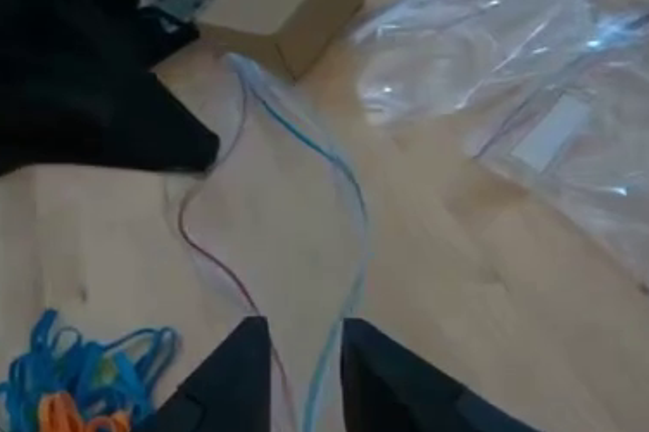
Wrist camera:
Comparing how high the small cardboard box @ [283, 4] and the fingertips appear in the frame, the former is higher.
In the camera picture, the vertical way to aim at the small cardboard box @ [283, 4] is up.
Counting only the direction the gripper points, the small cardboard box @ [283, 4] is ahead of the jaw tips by 39.1 cm.
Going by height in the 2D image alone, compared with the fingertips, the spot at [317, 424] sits lower.
